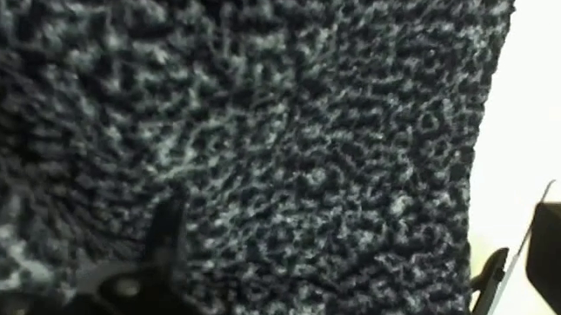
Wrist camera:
[request] closest to cam between the point at (530, 173) and the point at (103, 284)?
[reply] The point at (103, 284)
[request] Please report the distance between the lens and the point at (555, 64).
[reply] Approximately 47 cm
[request] the point at (484, 194) or the point at (551, 266) nearer to camera
[reply] The point at (551, 266)
[request] From this vantage point, how far off is the point at (492, 101)?
[reply] Approximately 46 cm
[request] How far from the camera would you say the point at (504, 267) is?
[reply] Approximately 48 cm
[request] Please determine how far apart the point at (484, 194) and the point at (103, 284) are.
[reply] Approximately 41 cm
[request] The point at (530, 173) and the point at (492, 101): distance?
[reply] Approximately 7 cm
[request] What's the spatial distance between the point at (504, 267) and the point at (551, 266)?
[reply] Approximately 34 cm
